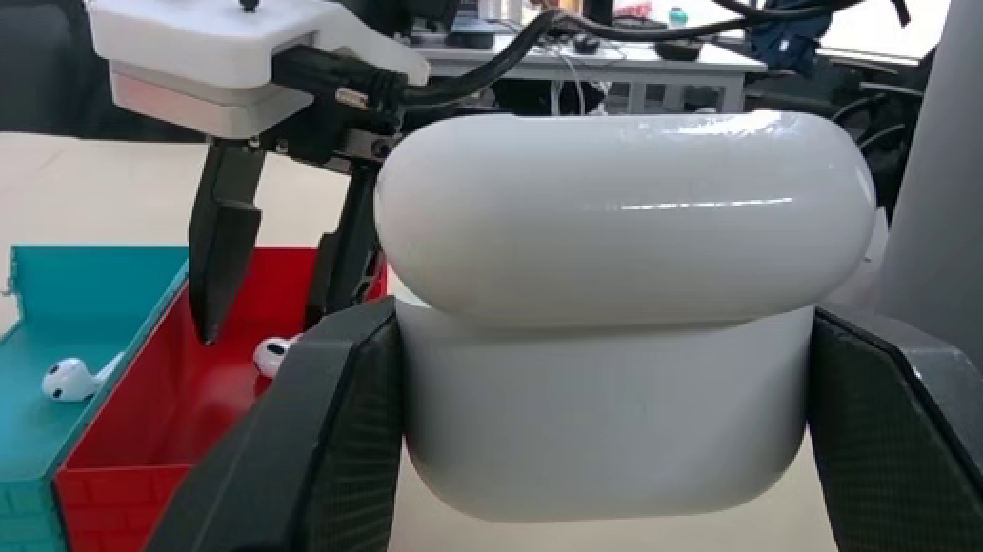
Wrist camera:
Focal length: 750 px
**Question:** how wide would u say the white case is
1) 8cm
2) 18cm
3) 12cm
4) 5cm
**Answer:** 4) 5cm

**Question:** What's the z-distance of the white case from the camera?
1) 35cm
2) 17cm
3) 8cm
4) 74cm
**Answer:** 3) 8cm

